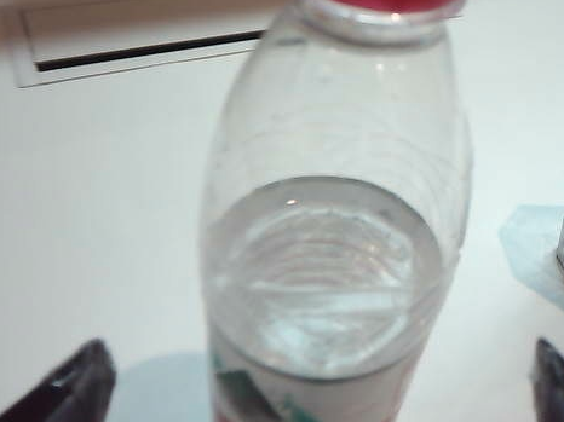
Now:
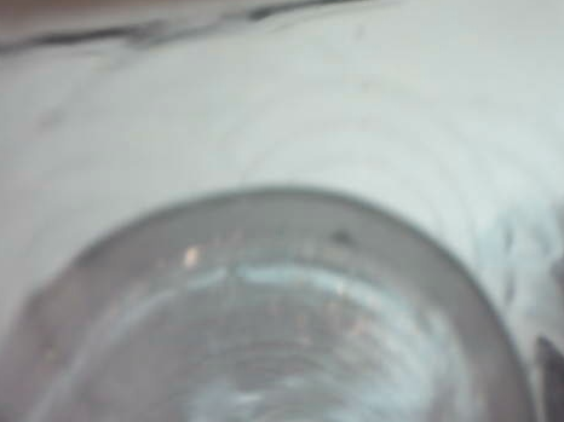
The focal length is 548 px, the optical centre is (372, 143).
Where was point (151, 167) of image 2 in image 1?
[253, 152]
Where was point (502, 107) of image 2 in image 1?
[538, 117]
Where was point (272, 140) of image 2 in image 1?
[343, 136]
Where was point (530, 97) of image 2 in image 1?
out of view
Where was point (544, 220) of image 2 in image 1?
[556, 216]
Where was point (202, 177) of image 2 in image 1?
[290, 162]
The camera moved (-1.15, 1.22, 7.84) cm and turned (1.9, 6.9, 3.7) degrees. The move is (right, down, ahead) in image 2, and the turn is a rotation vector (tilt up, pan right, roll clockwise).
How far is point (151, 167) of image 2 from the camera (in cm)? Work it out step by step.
In image 1: (253, 152)
Lens distortion: small
With the camera's turn undone = (253, 152) rotated by (-1.9, -6.9, -3.7) degrees = (183, 181)
Shift in x = 183 - 151 = 32 px
Pixels from centre = 183 - 372 = -189 px
Depth = (focal length * move right - pixels from centre * move ahead) / shift = (548 * (-1.15) - (-189) * 7.84) / 32 = (-630.2 - (-1481.76)) / 32 = 851.56 / 32 = 26.6 cm
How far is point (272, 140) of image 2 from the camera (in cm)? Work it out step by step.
In image 1: (343, 136)
Lens distortion: small
With the camera's turn undone = (343, 136) rotated by (-1.9, -6.9, -3.7) degrees = (276, 158)
Shift in y = 158 - 140 = 18 px
Pixels from centre = 158 - 143 = 15 px
Depth = (focal length * move down - pixels from centre * move ahead) / shift = (548 * 1.22 - 15 * 7.84) / 18 = (668.56 - 117.6) / 18 = 550.96 / 18 = 30.6 cm
